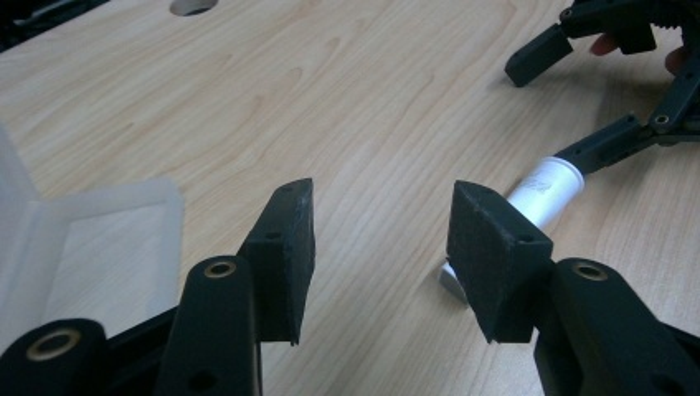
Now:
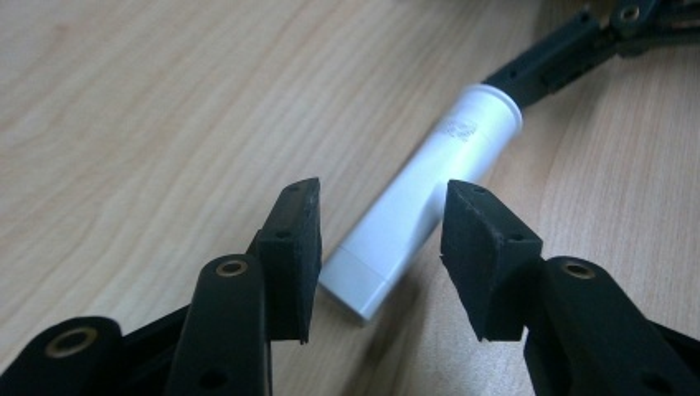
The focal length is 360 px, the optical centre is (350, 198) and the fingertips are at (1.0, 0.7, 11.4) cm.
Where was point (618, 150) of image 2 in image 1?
[661, 210]
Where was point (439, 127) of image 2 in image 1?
[523, 183]
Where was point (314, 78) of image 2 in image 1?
[430, 142]
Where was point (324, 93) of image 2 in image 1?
[438, 153]
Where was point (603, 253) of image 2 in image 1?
[643, 281]
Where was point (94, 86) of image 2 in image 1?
[283, 137]
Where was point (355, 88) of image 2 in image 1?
[460, 151]
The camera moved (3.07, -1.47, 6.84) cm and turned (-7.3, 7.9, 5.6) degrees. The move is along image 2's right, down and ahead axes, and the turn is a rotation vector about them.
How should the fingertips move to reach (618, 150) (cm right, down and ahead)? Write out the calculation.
Same point in image 1: (661, 210)
Lens distortion: small
With the camera's turn undone = (661, 210) rotated by (7.3, -7.9, -5.6) degrees = (583, 140)
Shift in x = 583 - 618 = -35 px
Pixels from centre = 583 - 350 = 233 px
Depth = (focal length * move right - pixels from centre * move ahead) / shift = (360 * 3.07 - 233 * 6.84) / (-35) = (1105.2 - 1593.72) / (-35) = -488.52 / (-35) = 14.0 cm
Right of the camera = (x - centre x) * depth / focal length = (618 - 350) * 14.0 / 360 = 10.4 cm
Down from the camera = (y - centre y) * depth / focal length = (150 - 198) * 14.0 / 360 = -1.9 cm
Offset = (right, down, depth) - fingertips = (10.4, -1.9, 14.0) - (1.0, 0.7, 11.4) = (9.4, -2.6, 2.6) cm
Between the fingers? no
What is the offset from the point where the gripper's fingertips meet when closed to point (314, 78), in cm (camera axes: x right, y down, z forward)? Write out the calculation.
Same point in image 1: (430, 142)
Lens distortion: small
With the camera's turn undone = (430, 142) rotated by (7.3, -7.9, -5.6) degrees = (373, 90)
Shift in x = 373 - 314 = 59 px
Pixels from centre = 373 - 350 = 23 px
Depth = (focal length * move right - pixels from centre * move ahead) / shift = (360 * 3.07 - 23 * 6.84) / 59 = (1105.2 - 157.32) / 59 = 947.88 / 59 = 16.1 cm
Right of the camera = (x - centre x) * depth / focal length = (314 - 350) * 16.1 / 360 = -1.6 cm
Down from the camera = (y - centre y) * depth / focal length = (78 - 198) * 16.1 / 360 = -5.4 cm
Offset = (right, down, depth) - fingertips = (-1.6, -5.4, 16.1) - (1.0, 0.7, 11.4) = (-2.6, -6.1, 4.7) cm
Between the fingers? no
